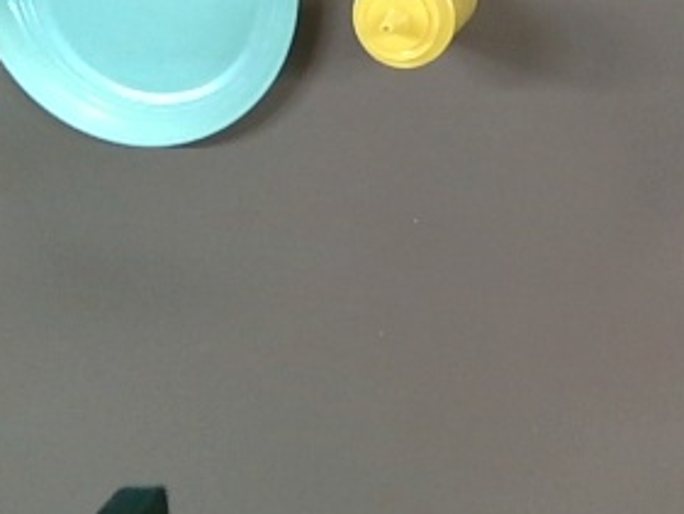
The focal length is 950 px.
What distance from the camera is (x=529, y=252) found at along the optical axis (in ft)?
1.96

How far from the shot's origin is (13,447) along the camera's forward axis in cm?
73.5

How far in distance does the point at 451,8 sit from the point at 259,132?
215 millimetres

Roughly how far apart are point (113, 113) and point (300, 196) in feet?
0.41

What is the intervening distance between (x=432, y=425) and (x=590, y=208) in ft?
0.61

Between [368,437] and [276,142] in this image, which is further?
[368,437]

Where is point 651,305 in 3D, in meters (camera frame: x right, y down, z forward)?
(0.199, 0.032, 0.590)

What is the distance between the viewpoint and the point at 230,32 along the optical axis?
0.59 meters

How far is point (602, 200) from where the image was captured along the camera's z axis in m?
0.58

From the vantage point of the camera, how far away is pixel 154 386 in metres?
0.69

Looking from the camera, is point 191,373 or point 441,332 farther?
point 191,373

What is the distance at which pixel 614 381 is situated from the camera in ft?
2.01

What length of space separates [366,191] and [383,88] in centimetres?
6.7

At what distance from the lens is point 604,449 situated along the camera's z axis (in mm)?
631

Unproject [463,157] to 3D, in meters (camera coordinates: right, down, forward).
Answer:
(0.077, -0.063, 0.587)

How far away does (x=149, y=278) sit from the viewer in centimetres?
66.6

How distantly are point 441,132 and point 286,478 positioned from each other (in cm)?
27.4

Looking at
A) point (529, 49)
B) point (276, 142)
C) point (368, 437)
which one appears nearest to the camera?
point (529, 49)

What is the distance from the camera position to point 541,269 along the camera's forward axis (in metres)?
0.60

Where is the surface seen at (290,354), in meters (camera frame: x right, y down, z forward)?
(-0.032, 0.065, 0.661)

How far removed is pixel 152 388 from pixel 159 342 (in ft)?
0.12

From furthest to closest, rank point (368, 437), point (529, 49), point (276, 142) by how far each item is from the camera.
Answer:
1. point (368, 437)
2. point (276, 142)
3. point (529, 49)
